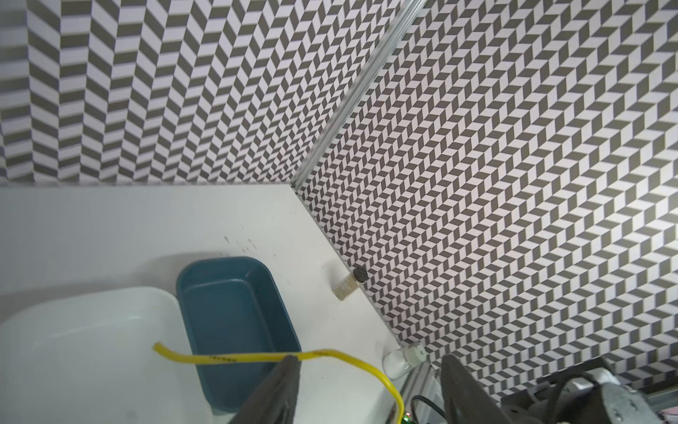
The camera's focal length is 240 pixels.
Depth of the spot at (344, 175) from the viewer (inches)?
31.8

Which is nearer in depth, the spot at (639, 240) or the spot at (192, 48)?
spot at (192, 48)

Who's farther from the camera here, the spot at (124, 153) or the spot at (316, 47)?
spot at (316, 47)

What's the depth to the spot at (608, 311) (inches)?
20.6

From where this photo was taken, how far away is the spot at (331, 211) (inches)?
33.9

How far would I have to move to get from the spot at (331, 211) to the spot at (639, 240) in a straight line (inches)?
30.7

